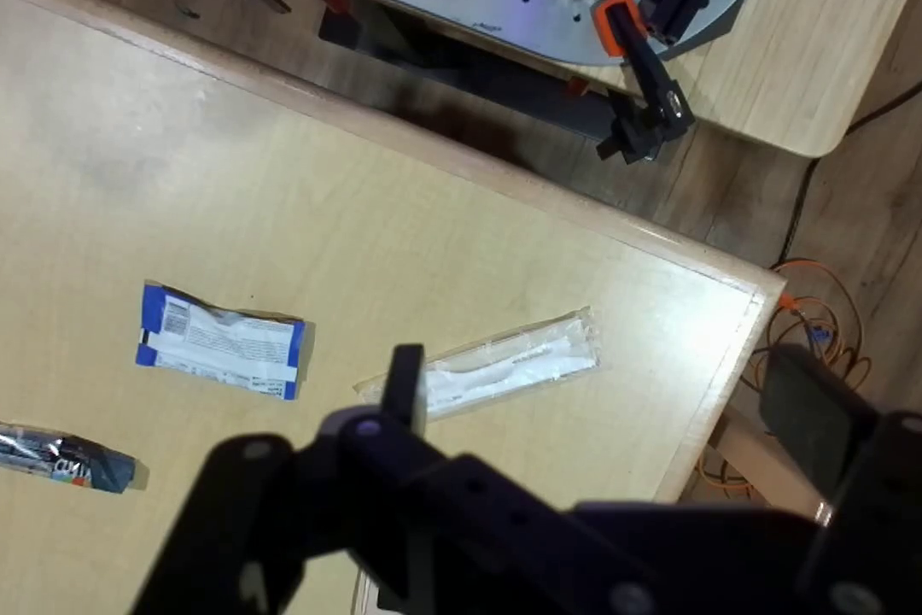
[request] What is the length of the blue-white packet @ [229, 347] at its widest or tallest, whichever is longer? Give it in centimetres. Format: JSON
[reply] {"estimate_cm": 13.6}
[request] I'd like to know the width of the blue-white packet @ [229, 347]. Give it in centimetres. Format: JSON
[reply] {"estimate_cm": 6.1}
